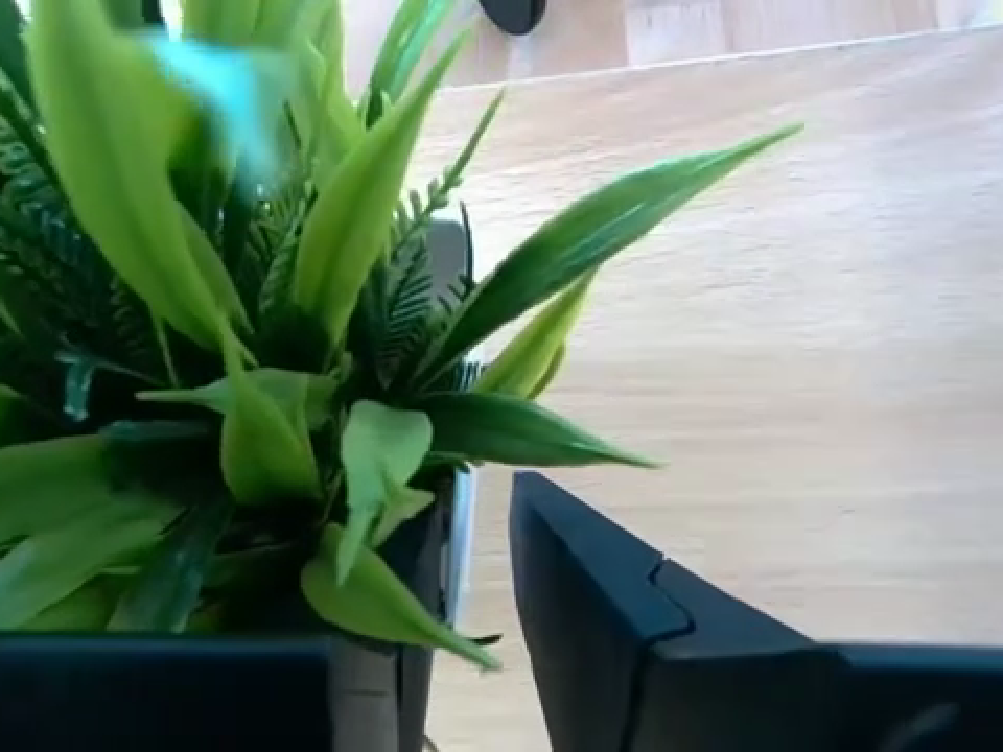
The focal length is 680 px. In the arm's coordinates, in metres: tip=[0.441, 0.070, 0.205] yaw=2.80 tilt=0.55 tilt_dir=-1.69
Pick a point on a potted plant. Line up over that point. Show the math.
Potted plant: pixel (113, 406)
Spot straight below the gripper: (485, 504)
Gap right in the picture ≈ -0.045 m
Gap up in the picture ≈ 0.011 m
Picture right, in the arm's axes = (cos(yaw), sin(yaw)) = (cos(2.80), sin(2.80)) = (-0.942, 0.335)
Picture up, in the arm's axes = (-sin(yaw), cos(yaw)) = (-0.335, -0.942)
Move = gap right × picture right + gap up × picture up = -0.045 × (-0.942, 0.335) + 0.011 × (-0.335, -0.942) = (0.039, -0.025) m
New position = tip + move = (0.441, 0.070) + (0.039, -0.025) = (0.480, 0.045) m
Distance to move = √(0.039² + (-0.025)²) = 0.046 m
Lined up already (within 0.02 m)? 0.046 ≥ 0.02, so no
